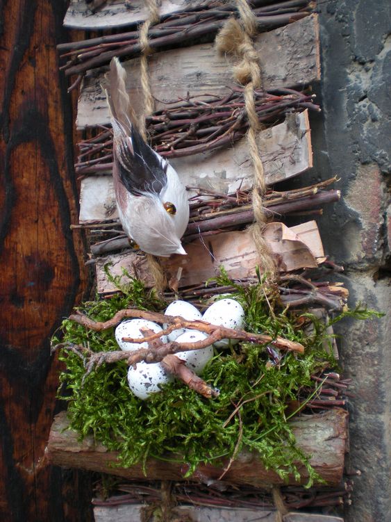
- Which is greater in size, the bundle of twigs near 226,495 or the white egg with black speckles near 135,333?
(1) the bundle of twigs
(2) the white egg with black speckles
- 1
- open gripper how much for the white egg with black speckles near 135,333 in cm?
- 1.9 centimetres
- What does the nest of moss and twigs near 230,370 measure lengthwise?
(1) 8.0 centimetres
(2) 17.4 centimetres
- 2
